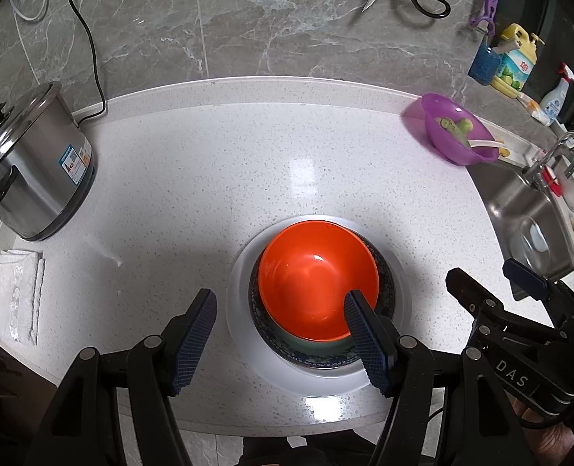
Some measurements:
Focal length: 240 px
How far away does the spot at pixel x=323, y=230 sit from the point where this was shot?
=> Looks like 0.225 m.
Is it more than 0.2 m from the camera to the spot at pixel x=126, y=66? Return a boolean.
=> true
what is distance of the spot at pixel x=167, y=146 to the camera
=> Its depth is about 0.377 m.
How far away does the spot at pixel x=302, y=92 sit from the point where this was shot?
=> 0.431 m.
